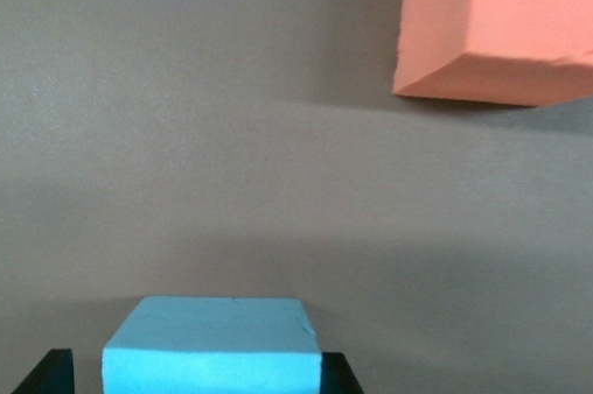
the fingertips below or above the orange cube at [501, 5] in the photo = below
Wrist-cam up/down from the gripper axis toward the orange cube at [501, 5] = up
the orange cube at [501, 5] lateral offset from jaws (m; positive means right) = 0.083
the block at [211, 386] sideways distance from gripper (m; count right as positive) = 0.005
